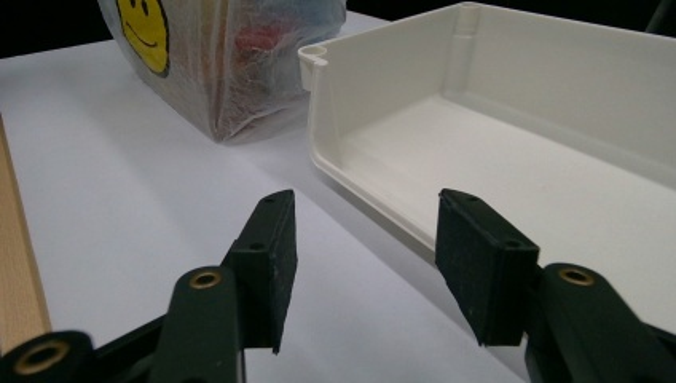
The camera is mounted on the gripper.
### Give the depth of pixel (260, 88) relative to the camera. In cm, please. Answer in JSON.
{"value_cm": 27.8}

### Compute the depth of pixel (480, 55) in camera coordinates. In cm, please. Answer in JSON.
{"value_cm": 32.1}

### Which has the larger distance to the camera, pixel (369, 329) or the table located at (120, 192)? Answer in JSON.
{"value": "table located at (120, 192)"}

### Tell me if pixel (75, 187) is beyond 17 cm from the camera. Answer in JSON.
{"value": true}

### Quick one: pixel (625, 331) or pixel (109, 85), which is farther out from the camera? Answer in JSON.
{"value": "pixel (109, 85)"}

### depth from camera for pixel (326, 166)
In cm, please. Answer in JSON.
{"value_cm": 22.4}

### Distance, the table located at (120, 192) to pixel (109, 85), in cm? Answer in JSON.
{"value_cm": 20.9}

